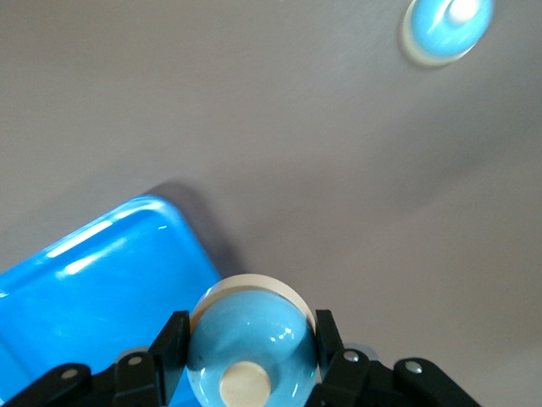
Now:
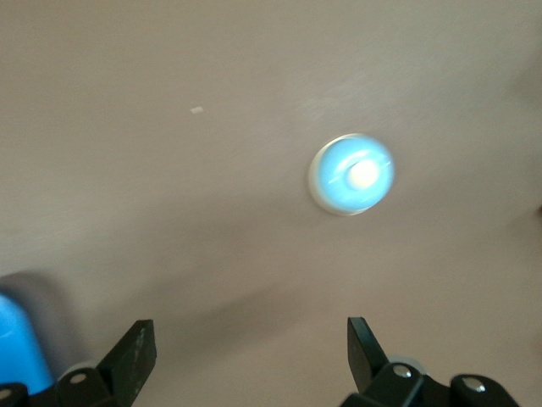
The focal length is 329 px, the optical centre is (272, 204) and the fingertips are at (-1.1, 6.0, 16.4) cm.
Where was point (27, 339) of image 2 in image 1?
[184, 230]
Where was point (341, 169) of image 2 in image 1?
[440, 10]
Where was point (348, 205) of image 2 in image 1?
[447, 51]
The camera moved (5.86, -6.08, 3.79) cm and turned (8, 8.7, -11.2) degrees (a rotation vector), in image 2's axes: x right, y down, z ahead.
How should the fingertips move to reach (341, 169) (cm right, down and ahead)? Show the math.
Match in image 1: (440, 10)
Lens distortion: small
Without the rotation = (440, 10) rotated by (-8, -8.7, 11.2) degrees = (399, 104)
Shift in y = 104 − 169 = -65 px
Pixels from centre = 104 − 204 = -100 px
Depth = (focal length × move down − pixels from centre × move ahead) ÷ shift = (329 × (-6.08) − (-100) × 3.79) ÷ (-65) = (-2000.32 − (-379)) ÷ (-65) = -1621.32 ÷ (-65) = 24.9 cm
Right of the camera = (x − centre x) × depth ÷ focal length = (341 − 272) × 24.9 ÷ 329 = 5.2 cm
Down from the camera = (y − centre y) × depth ÷ focal length = (169 − 204) × 24.9 ÷ 329 = -2.6 cm
From the fingertips = (right, down, depth) − fingertips = (5.2, -2.6, 24.9) − (-1.1, 6.0, 16.4) = (6.3, -8.6, 8.5) cm
Between the fingers? no
